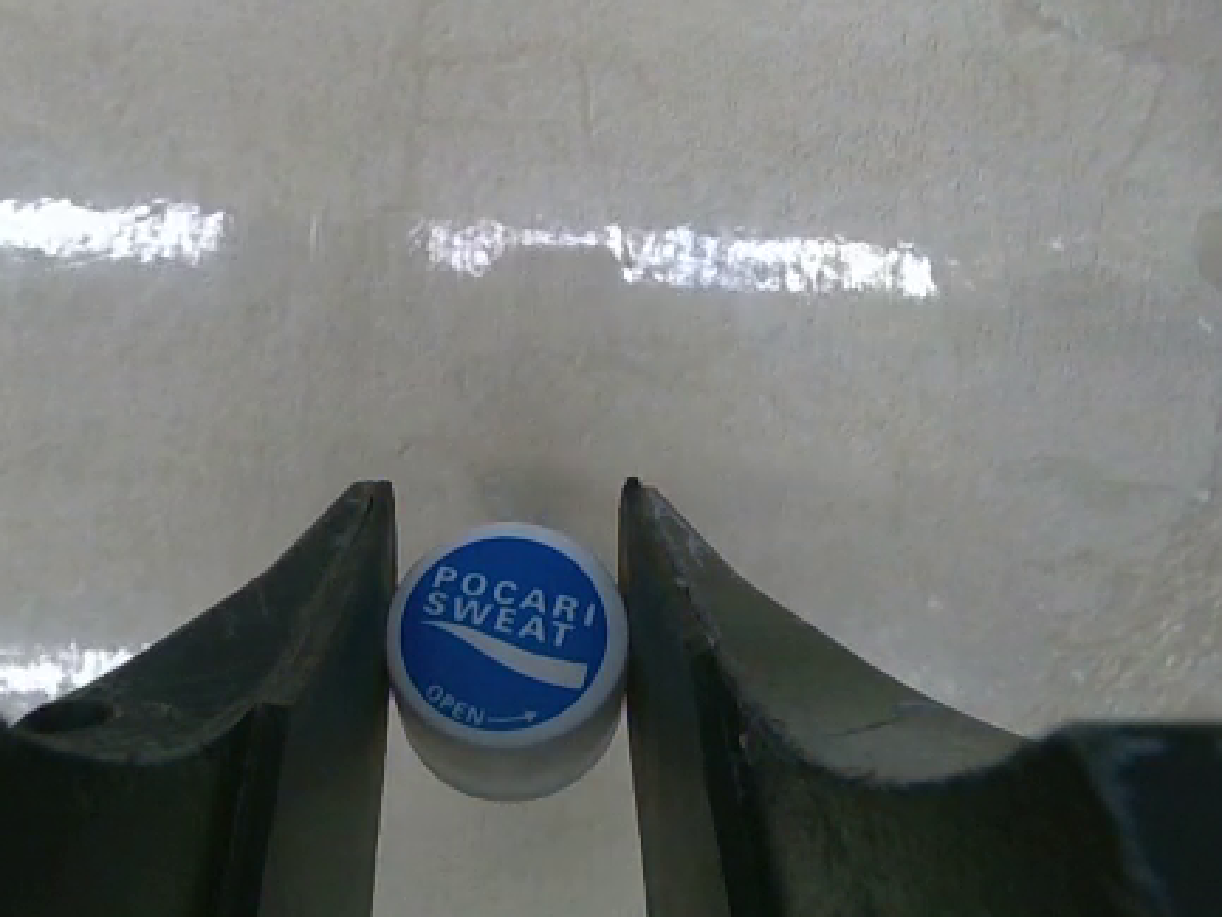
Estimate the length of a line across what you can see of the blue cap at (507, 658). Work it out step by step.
Actual span ≈ 3.2 cm
Edges: (507, 523), (507, 799)
Span in the image = 799 - 523 = 276 px
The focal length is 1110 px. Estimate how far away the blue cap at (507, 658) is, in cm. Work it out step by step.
Depth = focal length * actual span / span in the image = 1110 * 3.2 / 276 = 12.9 cm
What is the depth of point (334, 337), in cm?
18.3
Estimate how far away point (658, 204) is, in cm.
18.1
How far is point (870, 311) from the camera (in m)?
0.181
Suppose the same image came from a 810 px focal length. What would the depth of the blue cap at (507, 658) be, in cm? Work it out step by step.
Depth = focal length * actual span / span in the image = 810 * 3.2 / 276 = 9.4 cm
